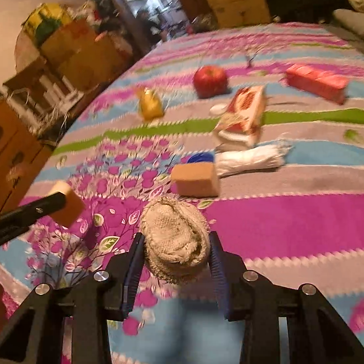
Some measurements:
the point at x=339, y=238 vs the point at x=220, y=94 farther: point at x=220, y=94
the balled knit rag at x=174, y=238 depth from viewpoint (m): 0.111
viewer distance to the point at x=247, y=238 (m): 0.185
lens-to-point at x=51, y=107 distance (m): 1.216
distant one of the point at x=337, y=98, the point at x=83, y=145: point at x=83, y=145
the point at x=328, y=94 distance from viewpoint (m): 0.280
measured distance the balled knit rag at x=174, y=238 to the point at x=337, y=98 (m): 0.380
